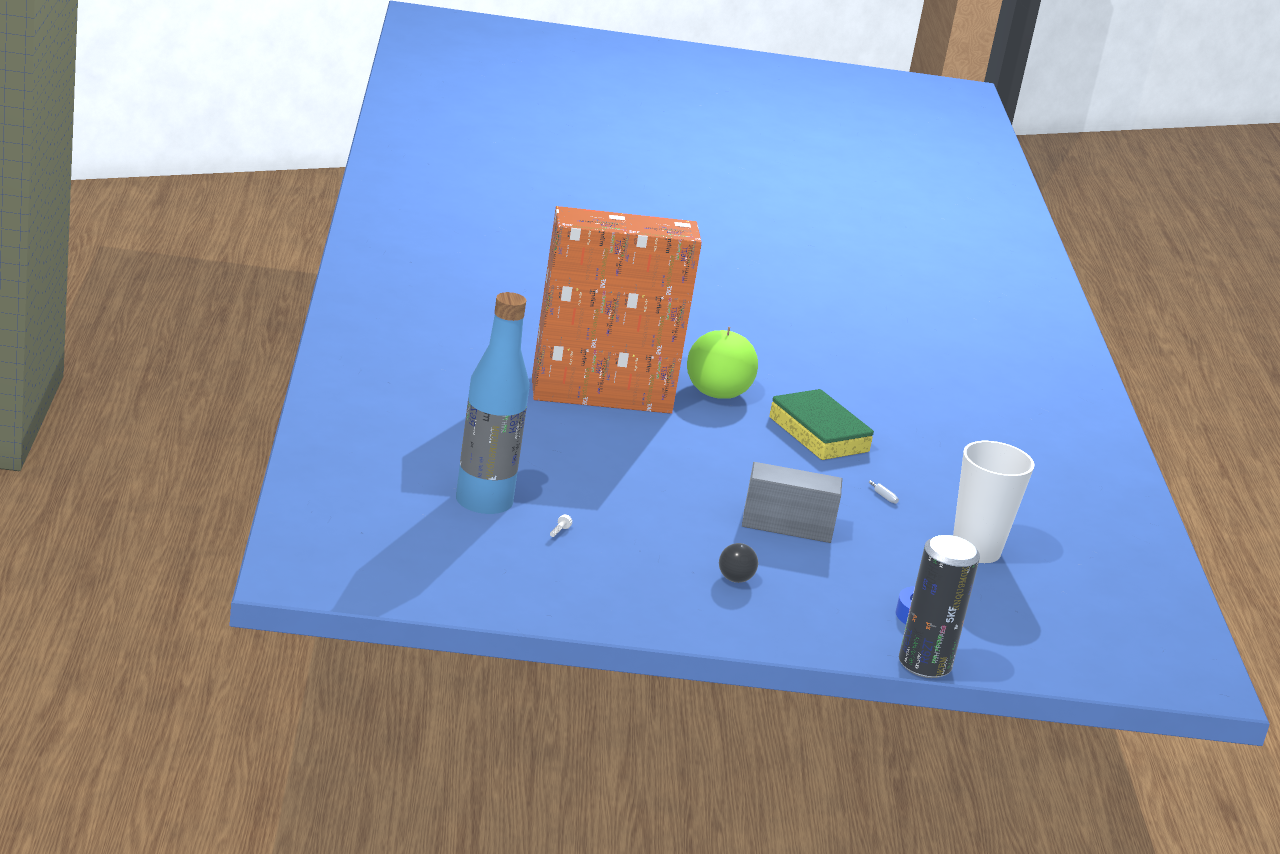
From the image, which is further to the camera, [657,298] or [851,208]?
[851,208]

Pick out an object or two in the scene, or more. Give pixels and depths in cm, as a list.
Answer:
- cup [990,495]: 244.8 cm
- bottle [495,415]: 238.0 cm

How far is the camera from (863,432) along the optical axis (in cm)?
266.2

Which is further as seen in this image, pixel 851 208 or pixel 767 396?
pixel 851 208

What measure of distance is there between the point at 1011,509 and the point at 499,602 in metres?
0.557

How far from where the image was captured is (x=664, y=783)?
3.202 m

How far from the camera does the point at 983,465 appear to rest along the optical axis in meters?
2.505

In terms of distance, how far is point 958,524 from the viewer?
2491 mm

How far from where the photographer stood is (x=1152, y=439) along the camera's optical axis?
436.7cm

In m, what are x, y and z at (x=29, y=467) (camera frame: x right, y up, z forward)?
(-0.951, -0.063, 3.689)

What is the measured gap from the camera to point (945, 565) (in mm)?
2219

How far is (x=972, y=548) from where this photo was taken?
224.3 centimetres

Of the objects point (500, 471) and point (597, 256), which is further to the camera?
point (597, 256)

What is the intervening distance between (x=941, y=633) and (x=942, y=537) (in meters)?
0.091

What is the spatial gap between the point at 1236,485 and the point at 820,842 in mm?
1460

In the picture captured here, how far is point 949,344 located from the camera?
297.6 centimetres

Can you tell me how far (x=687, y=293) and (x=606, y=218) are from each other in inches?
4.80

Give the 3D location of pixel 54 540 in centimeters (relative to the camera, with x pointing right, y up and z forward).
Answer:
(-86.9, -16.8, 351.4)
